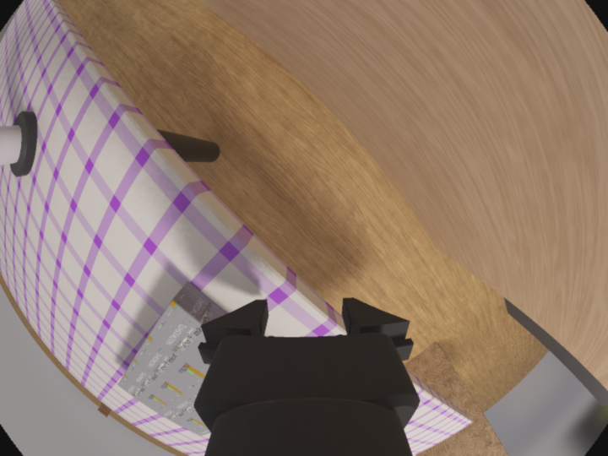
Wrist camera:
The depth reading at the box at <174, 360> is 157 mm.
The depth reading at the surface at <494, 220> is 386 mm.
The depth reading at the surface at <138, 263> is 164 mm.
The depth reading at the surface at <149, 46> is 694 mm.
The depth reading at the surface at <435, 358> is 1124 mm.
